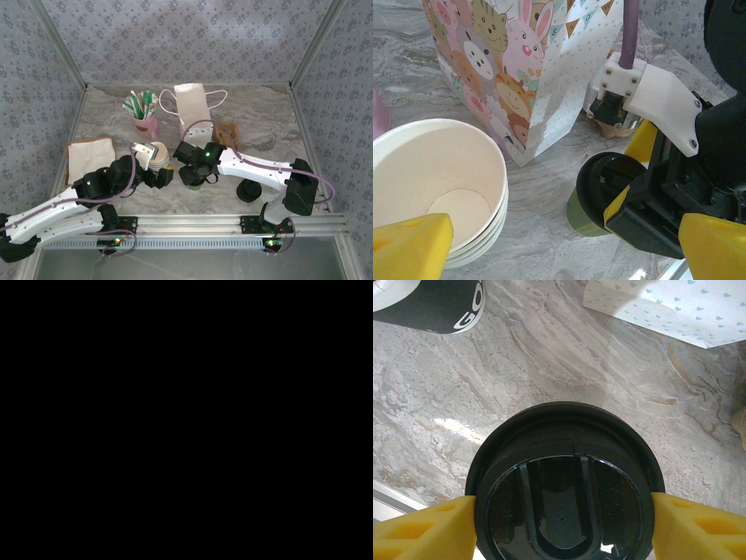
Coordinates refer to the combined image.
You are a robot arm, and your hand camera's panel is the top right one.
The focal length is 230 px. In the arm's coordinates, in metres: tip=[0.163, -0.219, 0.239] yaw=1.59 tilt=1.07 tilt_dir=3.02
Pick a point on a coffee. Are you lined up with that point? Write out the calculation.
Coffee: pixel (581, 218)
Spot straight below the gripper: (518, 273)
Error right in the picture ≈ 0.059 m
Error up in the picture ≈ 0.050 m
Picture right, in the arm's axes = (cos(yaw), sin(yaw)) = (cos(1.59), sin(1.59)) = (-0.019, 1.000)
Picture up, in the arm's axes = (-sin(yaw), cos(yaw)) = (-1.000, -0.019)
Move = error right × picture right + error up × picture up = 0.059 × (-0.019, 1.000) + 0.050 × (-1.000, -0.019) = (-0.051, 0.058) m
Target = tip + move = (0.163, -0.219) + (-0.051, 0.058) = (0.112, -0.161) m
Length of the move = √((-0.051)² + 0.058²) = 0.077 m
Lined up (within 0.02 m)? 0.077 ≥ 0.02, so no
